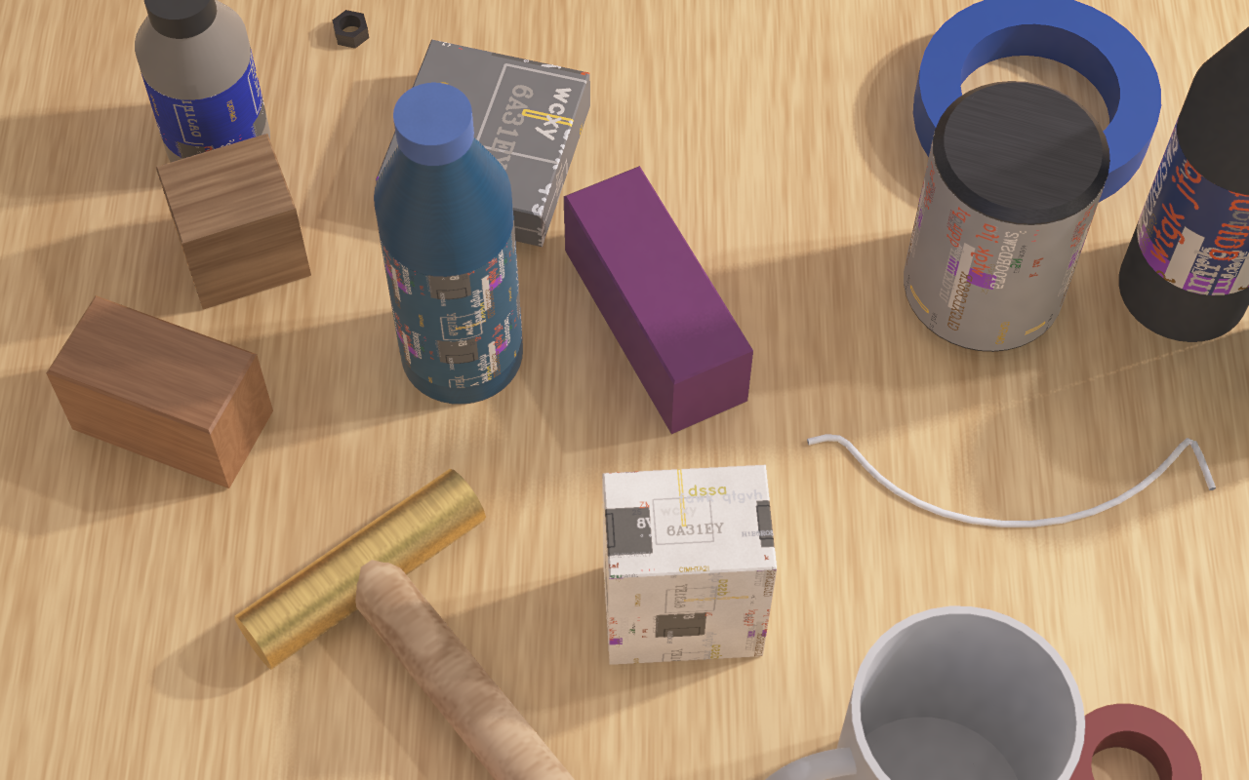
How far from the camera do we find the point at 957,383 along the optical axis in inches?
36.71

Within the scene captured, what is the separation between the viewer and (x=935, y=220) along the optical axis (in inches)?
34.76

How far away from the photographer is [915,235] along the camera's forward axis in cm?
91.6

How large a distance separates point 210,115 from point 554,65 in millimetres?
165

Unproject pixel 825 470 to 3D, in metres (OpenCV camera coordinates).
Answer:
(0.089, 0.035, 0.910)

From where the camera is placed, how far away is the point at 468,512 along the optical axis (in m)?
0.88

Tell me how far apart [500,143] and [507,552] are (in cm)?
20.0

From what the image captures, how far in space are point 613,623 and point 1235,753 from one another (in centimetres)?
26.1

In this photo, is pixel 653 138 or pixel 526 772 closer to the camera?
pixel 526 772

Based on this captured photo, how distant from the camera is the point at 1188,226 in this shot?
877mm

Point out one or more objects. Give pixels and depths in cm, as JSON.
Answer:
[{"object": "hammer", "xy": [406, 622], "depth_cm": 84.5}]

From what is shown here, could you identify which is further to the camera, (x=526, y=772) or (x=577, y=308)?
(x=577, y=308)

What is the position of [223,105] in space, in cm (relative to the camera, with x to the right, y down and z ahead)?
(-18.2, -12.9, 94.1)

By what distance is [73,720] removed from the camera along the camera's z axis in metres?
0.85

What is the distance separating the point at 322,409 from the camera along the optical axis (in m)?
0.92

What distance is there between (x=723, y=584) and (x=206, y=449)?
0.23 meters

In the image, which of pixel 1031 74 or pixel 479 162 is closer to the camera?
pixel 479 162

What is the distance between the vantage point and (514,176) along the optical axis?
37.60 inches
